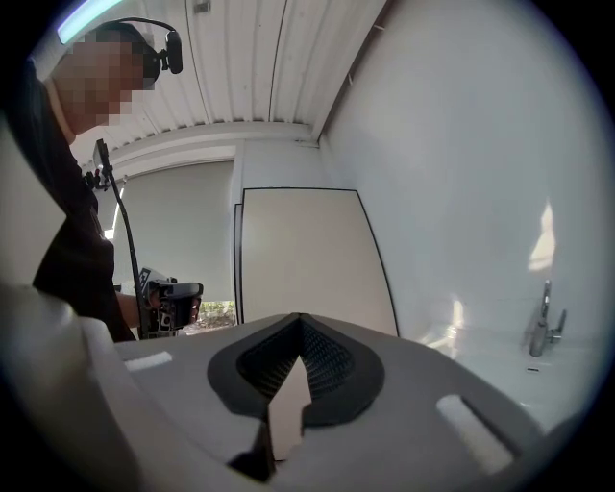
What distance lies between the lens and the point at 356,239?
981mm

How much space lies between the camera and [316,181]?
5.057 feet

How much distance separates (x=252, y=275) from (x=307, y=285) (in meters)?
0.313

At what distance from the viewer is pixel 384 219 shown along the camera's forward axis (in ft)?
2.956

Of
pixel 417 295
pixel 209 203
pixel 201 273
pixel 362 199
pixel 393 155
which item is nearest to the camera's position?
pixel 417 295

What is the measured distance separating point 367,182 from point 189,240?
5.851ft

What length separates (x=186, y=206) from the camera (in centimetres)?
136.9

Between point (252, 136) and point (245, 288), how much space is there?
1.711 metres

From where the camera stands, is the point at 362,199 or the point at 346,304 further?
the point at 362,199

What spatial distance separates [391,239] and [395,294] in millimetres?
359

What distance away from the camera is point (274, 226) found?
90.8cm

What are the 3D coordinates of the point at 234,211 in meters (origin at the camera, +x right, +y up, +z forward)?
(-0.614, 0.287, 1.236)

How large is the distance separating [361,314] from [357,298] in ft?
0.339

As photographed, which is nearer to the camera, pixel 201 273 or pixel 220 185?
pixel 201 273

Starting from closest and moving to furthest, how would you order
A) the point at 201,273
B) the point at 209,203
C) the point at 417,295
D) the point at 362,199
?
the point at 417,295, the point at 362,199, the point at 201,273, the point at 209,203

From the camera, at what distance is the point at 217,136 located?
52.73 inches

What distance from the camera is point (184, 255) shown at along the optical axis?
4.221 feet

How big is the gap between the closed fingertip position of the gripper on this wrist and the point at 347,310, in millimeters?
816

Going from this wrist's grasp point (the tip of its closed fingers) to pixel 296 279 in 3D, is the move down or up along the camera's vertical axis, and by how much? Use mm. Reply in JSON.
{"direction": "down", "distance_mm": 150}

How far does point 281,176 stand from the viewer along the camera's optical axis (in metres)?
1.474

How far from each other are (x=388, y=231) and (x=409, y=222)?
17.2cm

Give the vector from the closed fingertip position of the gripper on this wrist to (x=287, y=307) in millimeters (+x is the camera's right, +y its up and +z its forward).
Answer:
(-74, -296, 641)

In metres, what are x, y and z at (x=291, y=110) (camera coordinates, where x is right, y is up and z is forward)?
(-0.130, 1.570, 1.352)

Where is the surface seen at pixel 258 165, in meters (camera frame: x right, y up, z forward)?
(-0.481, 0.856, 1.456)

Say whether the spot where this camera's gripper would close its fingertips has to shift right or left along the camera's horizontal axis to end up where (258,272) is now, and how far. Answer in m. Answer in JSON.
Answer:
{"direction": "left", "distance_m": 0.238}

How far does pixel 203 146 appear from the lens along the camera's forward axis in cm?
133.9

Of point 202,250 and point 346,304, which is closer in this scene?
point 346,304
